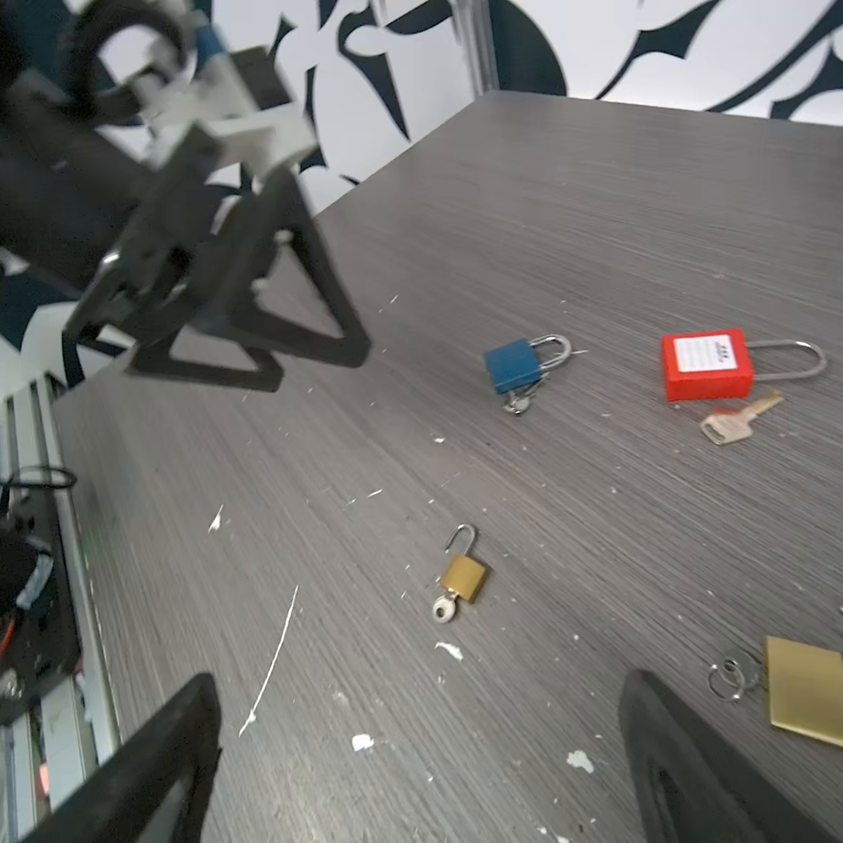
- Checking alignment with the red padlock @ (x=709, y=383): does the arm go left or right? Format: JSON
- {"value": "right"}
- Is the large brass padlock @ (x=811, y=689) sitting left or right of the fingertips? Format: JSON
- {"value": "right"}
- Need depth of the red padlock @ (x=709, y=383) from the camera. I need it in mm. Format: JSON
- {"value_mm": 288}
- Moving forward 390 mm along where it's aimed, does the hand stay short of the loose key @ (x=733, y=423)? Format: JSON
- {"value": false}
